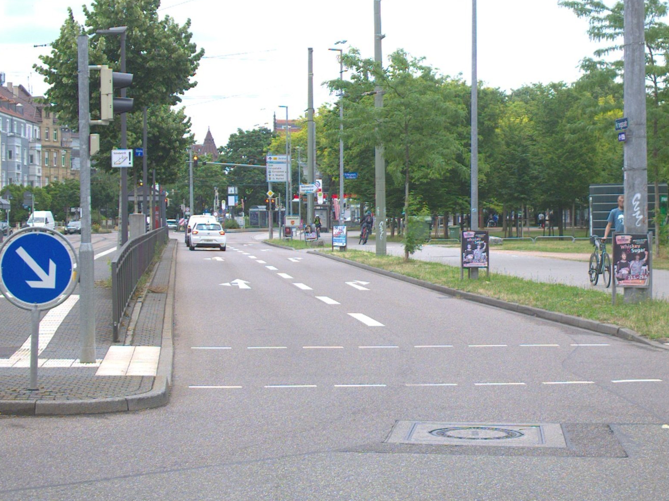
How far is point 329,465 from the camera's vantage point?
937cm

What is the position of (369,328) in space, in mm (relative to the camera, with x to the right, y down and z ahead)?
(494, 1085, 20525)

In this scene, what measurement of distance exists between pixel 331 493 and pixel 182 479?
3.21 ft

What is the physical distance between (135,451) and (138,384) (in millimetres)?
2912

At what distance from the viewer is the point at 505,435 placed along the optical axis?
1088 cm

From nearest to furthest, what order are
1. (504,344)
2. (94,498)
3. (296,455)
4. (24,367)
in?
(94,498) → (296,455) → (24,367) → (504,344)

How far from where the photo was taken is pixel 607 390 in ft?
44.8

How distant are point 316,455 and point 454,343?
8.78 metres

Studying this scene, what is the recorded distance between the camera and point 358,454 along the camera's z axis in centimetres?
988

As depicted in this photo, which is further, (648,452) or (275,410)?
(275,410)

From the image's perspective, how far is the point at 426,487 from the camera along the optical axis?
8629mm

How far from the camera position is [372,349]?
1778 centimetres

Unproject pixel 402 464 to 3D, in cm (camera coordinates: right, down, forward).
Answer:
(44, 137, 951)

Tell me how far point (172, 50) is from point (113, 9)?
1490 mm

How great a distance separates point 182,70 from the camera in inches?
1137

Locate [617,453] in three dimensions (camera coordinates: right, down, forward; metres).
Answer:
(1.92, 1.37, 9.96)

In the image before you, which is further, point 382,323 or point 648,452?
point 382,323

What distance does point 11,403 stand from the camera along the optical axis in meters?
11.6

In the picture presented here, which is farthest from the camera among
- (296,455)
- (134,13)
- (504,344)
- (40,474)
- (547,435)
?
(134,13)

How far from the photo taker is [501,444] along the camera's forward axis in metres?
10.4

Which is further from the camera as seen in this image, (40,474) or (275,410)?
(275,410)

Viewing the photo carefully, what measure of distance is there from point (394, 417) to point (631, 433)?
1864 mm

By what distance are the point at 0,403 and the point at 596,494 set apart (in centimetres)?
516
